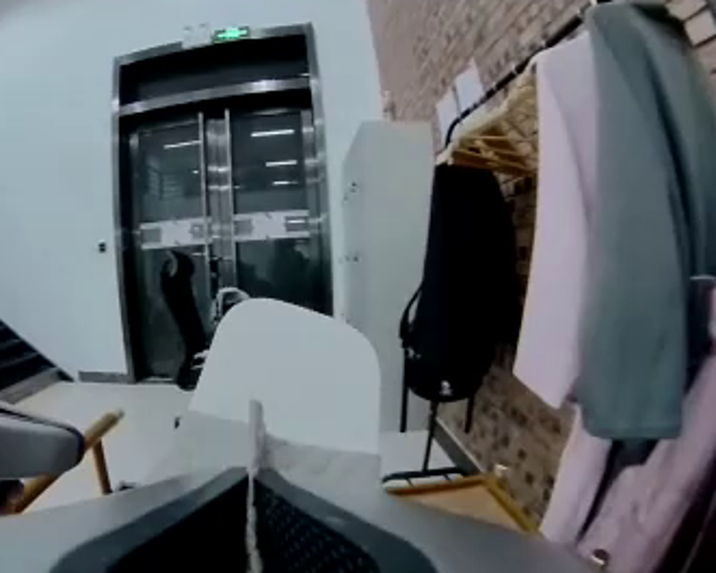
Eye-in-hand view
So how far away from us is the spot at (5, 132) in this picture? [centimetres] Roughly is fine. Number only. 187
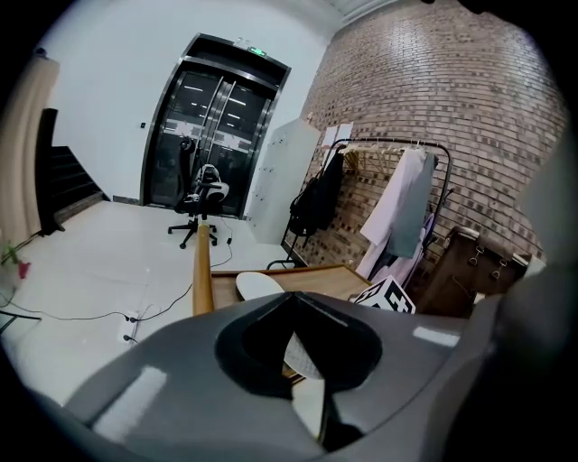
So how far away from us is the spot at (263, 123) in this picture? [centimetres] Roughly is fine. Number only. 213
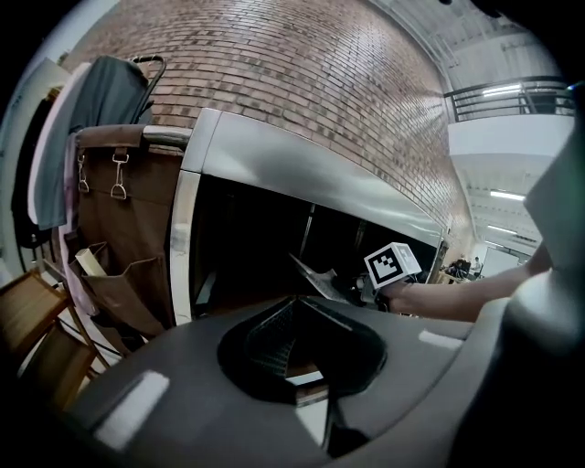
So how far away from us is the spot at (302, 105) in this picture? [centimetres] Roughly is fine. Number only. 60
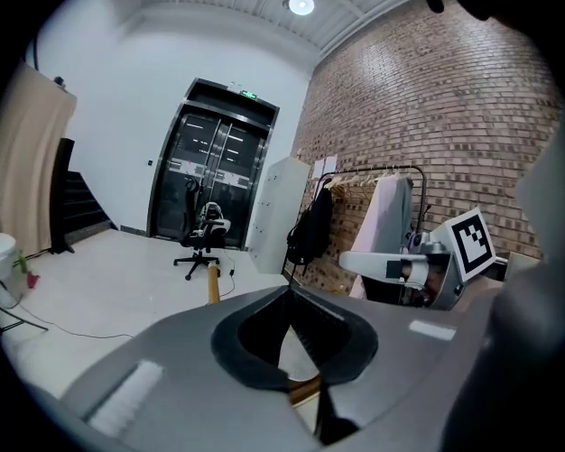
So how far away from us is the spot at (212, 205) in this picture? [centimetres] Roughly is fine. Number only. 172
